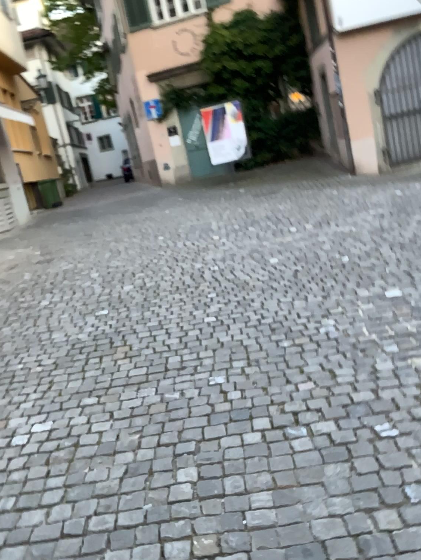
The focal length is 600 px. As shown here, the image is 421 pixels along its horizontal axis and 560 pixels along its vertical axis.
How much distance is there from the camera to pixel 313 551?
77.0 inches

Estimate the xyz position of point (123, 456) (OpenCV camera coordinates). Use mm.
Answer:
(-394, 799, 2726)

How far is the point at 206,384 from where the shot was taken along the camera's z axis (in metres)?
3.37

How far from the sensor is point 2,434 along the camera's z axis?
10.3ft

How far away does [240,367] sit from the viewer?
3.51 metres

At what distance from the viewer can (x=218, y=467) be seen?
2.51m

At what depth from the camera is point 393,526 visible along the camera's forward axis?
79.0 inches

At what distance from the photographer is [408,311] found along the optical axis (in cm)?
393

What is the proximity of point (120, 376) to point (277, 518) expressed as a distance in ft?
5.75

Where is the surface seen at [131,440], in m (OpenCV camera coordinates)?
(-0.37, 0.76, 2.87)

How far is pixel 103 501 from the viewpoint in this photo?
241cm

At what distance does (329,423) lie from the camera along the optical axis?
2.71 metres

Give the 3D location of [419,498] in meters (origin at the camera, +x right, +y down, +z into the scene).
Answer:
(0.72, 0.76, 2.12)

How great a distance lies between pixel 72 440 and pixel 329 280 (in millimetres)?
2647
